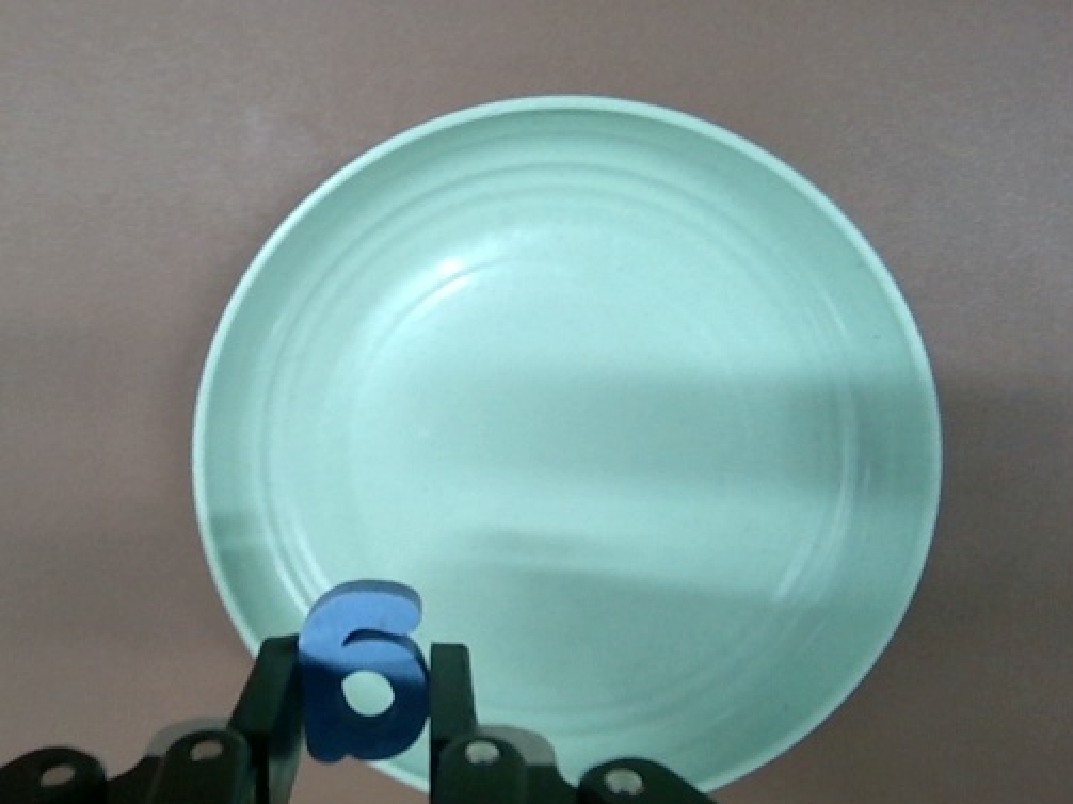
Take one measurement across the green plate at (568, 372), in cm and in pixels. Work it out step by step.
Physical size ≈ 19.5 cm
Edge pixels: (239, 288), (921, 563)
Size in the image = √((921 − 239)² + (563 − 288)²) = 735 px
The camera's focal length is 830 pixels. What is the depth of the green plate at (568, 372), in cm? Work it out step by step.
Distance from the camera = focal length × physical size / size in the image = 830 × 19.5 / 735 = 22.0 cm
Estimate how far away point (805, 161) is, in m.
0.230
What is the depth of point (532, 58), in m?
0.233
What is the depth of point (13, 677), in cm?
27.7
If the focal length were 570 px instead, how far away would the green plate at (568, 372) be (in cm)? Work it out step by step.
Distance from the camera = focal length × physical size / size in the image = 570 × 19.5 / 735 = 15.1 cm
